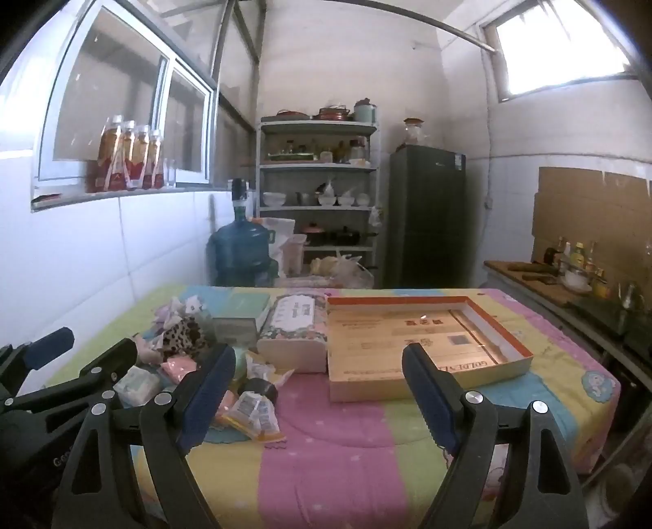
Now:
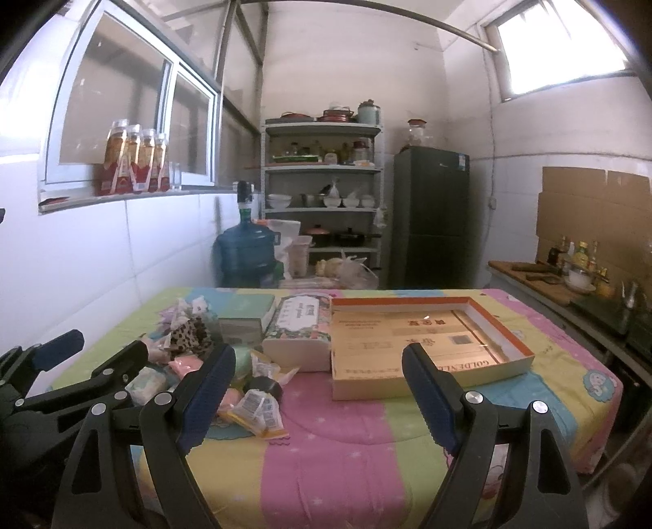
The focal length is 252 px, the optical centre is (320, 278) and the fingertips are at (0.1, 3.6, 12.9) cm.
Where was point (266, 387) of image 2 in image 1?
[262, 390]
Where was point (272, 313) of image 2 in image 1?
[267, 312]
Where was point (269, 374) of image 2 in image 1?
[264, 376]
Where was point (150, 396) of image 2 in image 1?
[146, 396]
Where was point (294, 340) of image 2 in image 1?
[290, 340]
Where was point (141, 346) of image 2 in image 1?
[130, 344]
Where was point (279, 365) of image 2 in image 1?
[275, 366]
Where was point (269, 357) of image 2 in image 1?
[264, 358]
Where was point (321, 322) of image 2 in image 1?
[317, 322]
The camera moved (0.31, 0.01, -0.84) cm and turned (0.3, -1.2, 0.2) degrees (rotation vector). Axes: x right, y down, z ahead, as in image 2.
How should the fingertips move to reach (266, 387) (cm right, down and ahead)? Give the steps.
In image 1: (262, 390)
Lens distortion: small
With the camera's turn undone = (262, 390) rotated by (-0.3, 1.2, -0.2) degrees = (268, 391)
Shift in y = 391 - 387 = 4 px, too small to triangulate
Estimated depth: about 24.5 cm
Right of the camera: about -5.7 cm
Down from the camera: about 11.6 cm
Offset = (right, down, depth) - fingertips = (-5.7, 11.6, 24.5) - (0.1, 3.6, 12.9) = (-5.8, 8.0, 11.6) cm
Between the fingers? no
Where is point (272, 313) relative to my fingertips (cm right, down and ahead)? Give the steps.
In image 1: (267, 312)
Lens distortion: small
With the camera's turn undone = (267, 312) rotated by (-0.3, 1.2, -0.2) degrees = (273, 313)
Shift in x = 273 - 272 = 1 px, too small to triangulate
Estimated depth: about 36.7 cm
Right of the camera: about -7.2 cm
Down from the camera: about 5.1 cm
Offset = (right, down, depth) - fingertips = (-7.2, 5.1, 36.7) - (0.1, 3.6, 12.9) = (-7.3, 1.5, 23.8) cm
Between the fingers? no
